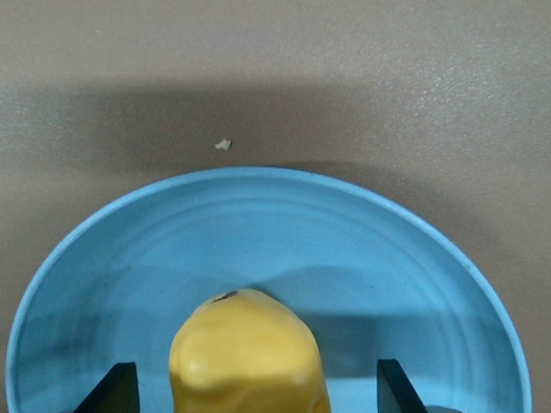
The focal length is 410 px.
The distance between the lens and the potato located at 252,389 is 5.1 inches.
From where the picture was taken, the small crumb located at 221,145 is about 6.1 inches away.
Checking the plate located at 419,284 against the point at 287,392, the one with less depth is the point at 287,392.
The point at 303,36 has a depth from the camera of 5.7 inches.
